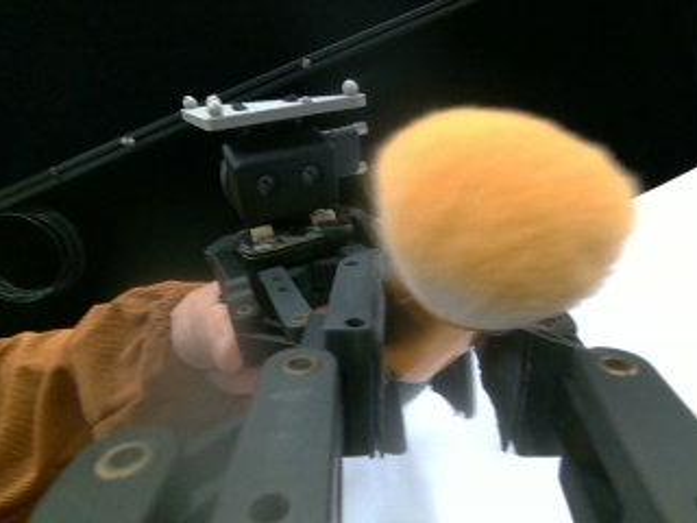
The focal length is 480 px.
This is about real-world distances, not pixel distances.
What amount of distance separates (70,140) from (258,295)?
3.234ft

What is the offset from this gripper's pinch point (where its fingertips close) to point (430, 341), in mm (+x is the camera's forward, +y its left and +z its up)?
(-22, 2, -9)

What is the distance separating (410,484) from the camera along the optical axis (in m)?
0.271

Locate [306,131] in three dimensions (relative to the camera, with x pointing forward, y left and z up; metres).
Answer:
(0.208, 0.018, 0.056)

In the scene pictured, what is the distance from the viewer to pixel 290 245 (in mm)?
200

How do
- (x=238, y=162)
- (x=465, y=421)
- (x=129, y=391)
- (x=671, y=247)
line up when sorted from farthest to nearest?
(x=671, y=247) → (x=465, y=421) → (x=129, y=391) → (x=238, y=162)

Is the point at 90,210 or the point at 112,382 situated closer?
the point at 112,382

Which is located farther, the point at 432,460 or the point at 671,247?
the point at 671,247

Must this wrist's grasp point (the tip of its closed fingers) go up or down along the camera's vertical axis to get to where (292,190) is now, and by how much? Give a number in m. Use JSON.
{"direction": "up", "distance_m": 0.037}

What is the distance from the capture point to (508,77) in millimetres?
1000

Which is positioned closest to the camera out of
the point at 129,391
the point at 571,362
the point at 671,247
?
the point at 571,362

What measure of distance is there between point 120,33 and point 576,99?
0.954m

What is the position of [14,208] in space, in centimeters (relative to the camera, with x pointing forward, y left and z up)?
(98.9, 66.0, 10.6)

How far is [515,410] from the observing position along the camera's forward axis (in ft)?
0.250

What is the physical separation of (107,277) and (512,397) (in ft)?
3.614

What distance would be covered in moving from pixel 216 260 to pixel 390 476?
0.172 metres

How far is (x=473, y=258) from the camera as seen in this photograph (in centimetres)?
6.0

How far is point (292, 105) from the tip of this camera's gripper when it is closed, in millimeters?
123

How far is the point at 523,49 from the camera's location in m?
0.987

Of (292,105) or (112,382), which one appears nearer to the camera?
(292,105)

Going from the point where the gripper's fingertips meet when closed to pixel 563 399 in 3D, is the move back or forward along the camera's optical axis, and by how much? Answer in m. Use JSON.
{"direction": "back", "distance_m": 0.042}

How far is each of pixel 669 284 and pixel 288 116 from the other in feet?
0.982

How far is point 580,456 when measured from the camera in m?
0.064

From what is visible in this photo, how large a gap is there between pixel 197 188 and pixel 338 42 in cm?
42.4

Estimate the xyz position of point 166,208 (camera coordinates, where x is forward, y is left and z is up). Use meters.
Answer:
(1.024, 0.378, 0.112)

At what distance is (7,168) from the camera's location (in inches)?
38.80

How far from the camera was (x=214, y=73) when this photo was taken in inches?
38.59
